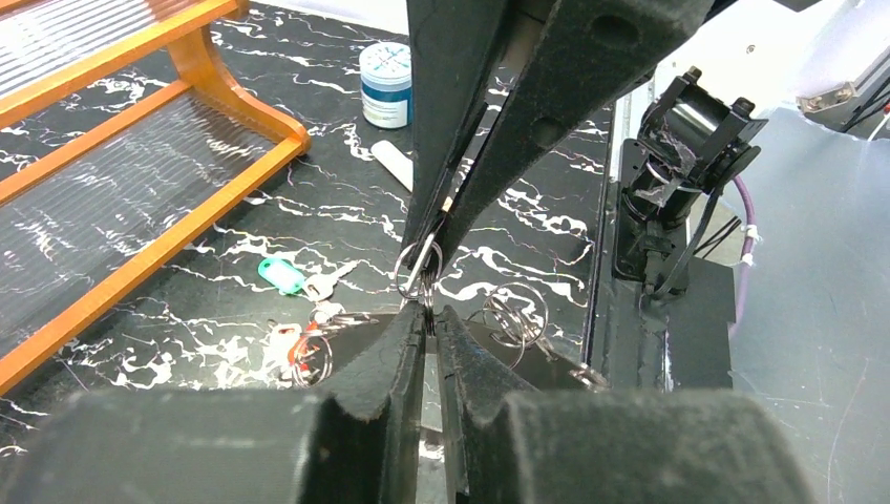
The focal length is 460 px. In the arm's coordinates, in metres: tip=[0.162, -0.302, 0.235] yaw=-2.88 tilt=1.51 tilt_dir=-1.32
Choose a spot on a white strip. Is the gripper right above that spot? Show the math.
White strip: pixel (394, 164)
Spot straight below the gripper: (409, 459)
Offset right in the image: about -0.027 m
Offset up in the image: about 0.287 m
Image right, in the arm's axes = (cos(yaw), sin(yaw)) = (cos(-2.88), sin(-2.88)) = (-0.966, -0.259)
Image up, in the arm's axes = (-sin(yaw), cos(yaw)) = (0.259, -0.966)
Move = offset right * image right + offset up * image up = -0.027 * (-0.966, -0.259) + 0.287 * (0.259, -0.966) = (0.100, -0.270) m
Goal = tip + move = (0.162, -0.302) + (0.100, -0.270) = (0.262, -0.572) m
Length of the move = sqrt(0.100^2 + (-0.270)^2) = 0.288 m
Lined up (within 0.02 m)? 0.288 >= 0.02, so no
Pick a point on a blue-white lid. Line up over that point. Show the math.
Blue-white lid: pixel (385, 58)
Spot straight below the gripper: (409, 459)
Offset right in the image: about -0.041 m
Offset up in the image: about 0.385 m
Image right, in the arm's axes = (cos(yaw), sin(yaw)) = (cos(-2.88), sin(-2.88)) = (-0.966, -0.259)
Image up, in the arm's axes = (-sin(yaw), cos(yaw)) = (0.259, -0.966)
Move = offset right * image right + offset up * image up = -0.041 * (-0.966, -0.259) + 0.385 * (0.259, -0.966) = (0.139, -0.361) m
Goal = tip + move = (0.162, -0.302) + (0.139, -0.361) = (0.301, -0.663) m
Length of the move = sqrt(0.139^2 + (-0.361)^2) = 0.387 m
Lined up before moving (within 0.02 m)? 0.387 >= 0.02, so no
